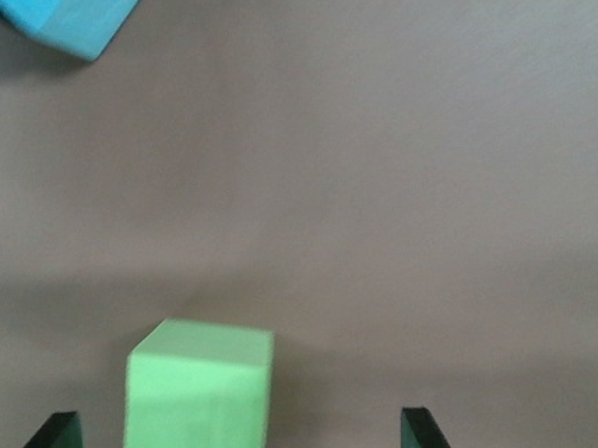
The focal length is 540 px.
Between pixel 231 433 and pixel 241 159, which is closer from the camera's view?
pixel 231 433

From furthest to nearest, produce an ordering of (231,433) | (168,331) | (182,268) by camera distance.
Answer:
(182,268)
(168,331)
(231,433)

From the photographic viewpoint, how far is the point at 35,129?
0.884ft

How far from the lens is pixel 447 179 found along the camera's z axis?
263 mm

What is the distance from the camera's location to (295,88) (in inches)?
10.25

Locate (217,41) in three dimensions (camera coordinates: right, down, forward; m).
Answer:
(-0.040, -0.088, 0.258)

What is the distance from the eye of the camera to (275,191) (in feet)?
0.881

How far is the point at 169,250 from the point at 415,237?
12.4 cm

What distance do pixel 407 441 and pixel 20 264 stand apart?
0.227 metres

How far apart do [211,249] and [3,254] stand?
11.3cm

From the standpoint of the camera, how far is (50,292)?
0.283 meters

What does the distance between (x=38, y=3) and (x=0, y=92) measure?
109mm

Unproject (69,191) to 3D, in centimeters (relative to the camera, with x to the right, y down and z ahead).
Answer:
(-11.8, -1.7, 27.4)

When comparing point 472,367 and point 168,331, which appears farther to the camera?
point 472,367

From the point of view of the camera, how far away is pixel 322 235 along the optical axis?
0.889 feet

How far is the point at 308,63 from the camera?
0.258 m

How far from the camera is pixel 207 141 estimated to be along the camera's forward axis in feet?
0.874
